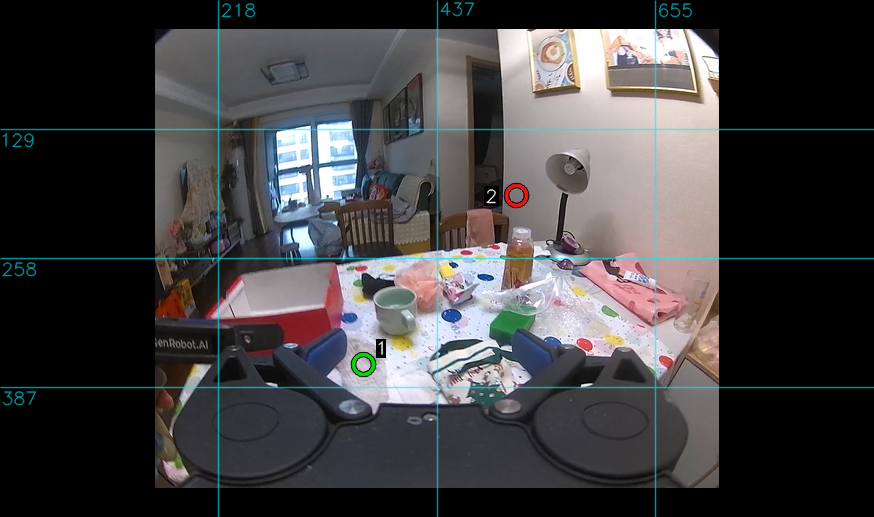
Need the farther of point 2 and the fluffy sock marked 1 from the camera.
point 2
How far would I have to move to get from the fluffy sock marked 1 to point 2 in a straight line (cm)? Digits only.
123.6
